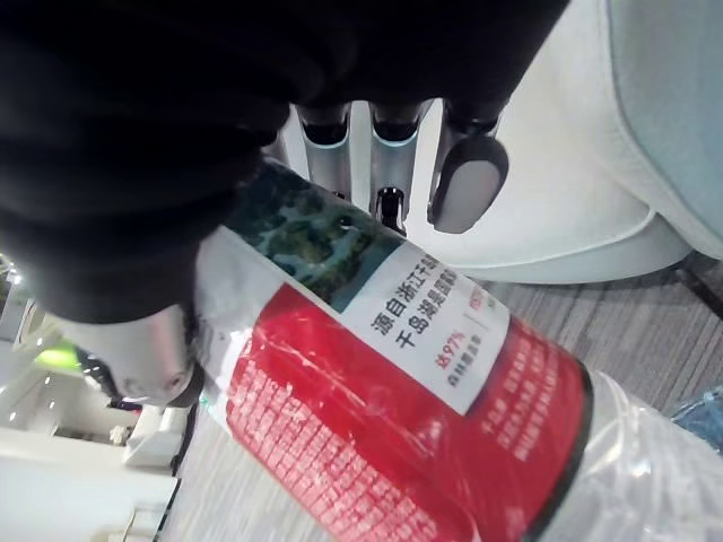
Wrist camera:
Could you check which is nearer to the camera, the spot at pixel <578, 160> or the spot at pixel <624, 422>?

spot at pixel <624, 422>

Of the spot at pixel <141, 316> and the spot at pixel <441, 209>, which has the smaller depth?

spot at pixel <141, 316>

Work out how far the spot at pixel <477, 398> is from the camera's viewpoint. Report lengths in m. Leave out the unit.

0.071

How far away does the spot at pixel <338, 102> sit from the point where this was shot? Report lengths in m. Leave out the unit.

0.069

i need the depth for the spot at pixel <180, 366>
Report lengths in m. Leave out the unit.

0.081

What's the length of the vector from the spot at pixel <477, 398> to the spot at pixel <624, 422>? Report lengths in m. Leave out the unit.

0.033

